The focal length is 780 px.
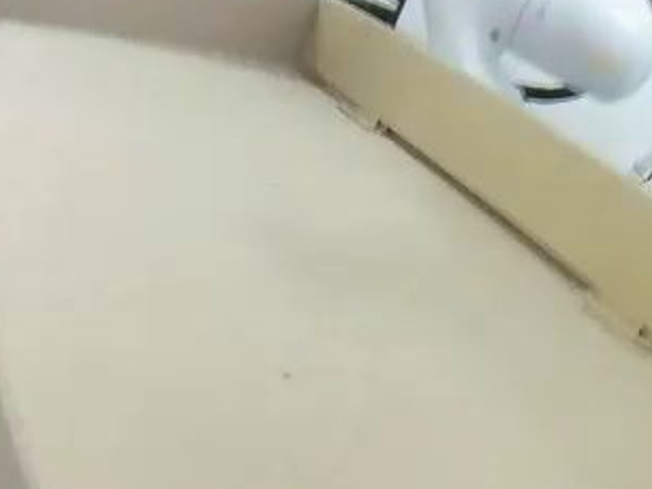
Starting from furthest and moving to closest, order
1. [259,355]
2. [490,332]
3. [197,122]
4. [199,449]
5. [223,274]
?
1. [197,122]
2. [490,332]
3. [223,274]
4. [259,355]
5. [199,449]

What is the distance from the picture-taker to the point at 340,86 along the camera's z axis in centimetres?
39.3

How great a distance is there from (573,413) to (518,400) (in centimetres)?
1.7

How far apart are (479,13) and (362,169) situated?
0.481 m

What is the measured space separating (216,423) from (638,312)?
177 mm

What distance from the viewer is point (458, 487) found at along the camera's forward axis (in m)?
0.145

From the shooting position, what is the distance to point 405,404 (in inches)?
6.51

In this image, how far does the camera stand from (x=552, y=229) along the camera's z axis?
290 millimetres

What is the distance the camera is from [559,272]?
27.8 centimetres

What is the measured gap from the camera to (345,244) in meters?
0.229

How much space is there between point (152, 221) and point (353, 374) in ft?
0.230

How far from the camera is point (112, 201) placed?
0.203 meters

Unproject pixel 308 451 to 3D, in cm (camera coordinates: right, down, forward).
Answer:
(-0.3, 3.9, 14.2)

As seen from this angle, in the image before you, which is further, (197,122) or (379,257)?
(197,122)

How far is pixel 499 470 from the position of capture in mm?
155

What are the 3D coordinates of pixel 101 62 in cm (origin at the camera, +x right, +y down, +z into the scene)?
(-9.3, -7.8, 31.2)

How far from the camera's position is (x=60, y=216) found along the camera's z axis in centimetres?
18.8

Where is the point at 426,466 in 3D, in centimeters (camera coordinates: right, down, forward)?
(2.0, 4.4, 14.8)

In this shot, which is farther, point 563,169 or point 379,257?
point 563,169

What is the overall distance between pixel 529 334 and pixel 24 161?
0.153 metres

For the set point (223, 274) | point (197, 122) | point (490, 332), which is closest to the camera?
point (223, 274)

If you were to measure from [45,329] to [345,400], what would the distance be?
63mm

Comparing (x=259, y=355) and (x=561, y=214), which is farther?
(x=561, y=214)
